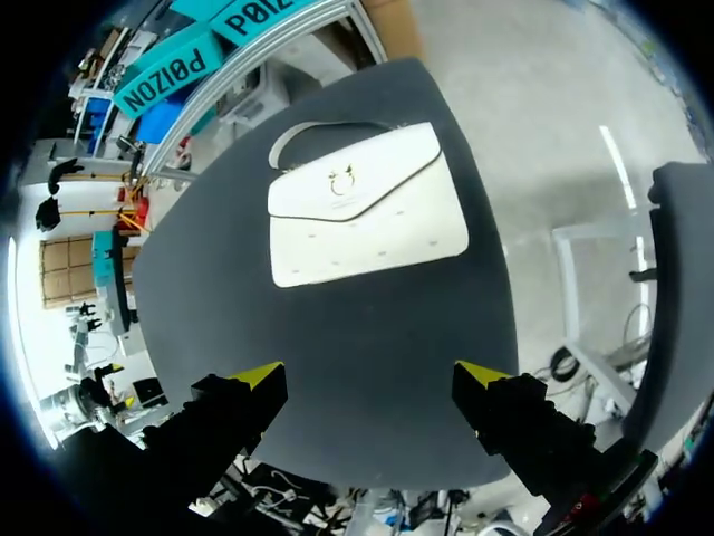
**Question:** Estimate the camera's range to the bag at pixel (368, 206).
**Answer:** 201 mm

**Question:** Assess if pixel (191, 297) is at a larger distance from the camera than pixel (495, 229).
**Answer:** Yes

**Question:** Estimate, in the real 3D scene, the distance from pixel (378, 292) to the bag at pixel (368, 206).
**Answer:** 109 mm

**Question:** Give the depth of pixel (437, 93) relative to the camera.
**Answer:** 223 mm

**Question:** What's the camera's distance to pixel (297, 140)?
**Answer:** 289 mm

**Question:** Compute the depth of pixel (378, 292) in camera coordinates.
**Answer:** 274 mm

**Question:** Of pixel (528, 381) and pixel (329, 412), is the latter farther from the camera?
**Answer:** Yes

